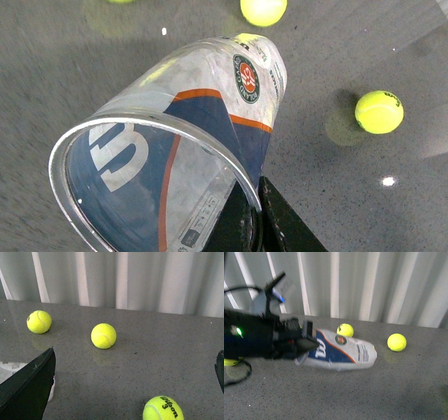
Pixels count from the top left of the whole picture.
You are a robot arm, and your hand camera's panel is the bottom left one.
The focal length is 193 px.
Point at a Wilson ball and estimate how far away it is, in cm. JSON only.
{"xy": [163, 412], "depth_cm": 30.1}
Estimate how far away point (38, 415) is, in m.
0.084
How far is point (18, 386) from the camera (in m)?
0.071
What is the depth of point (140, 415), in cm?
36.6
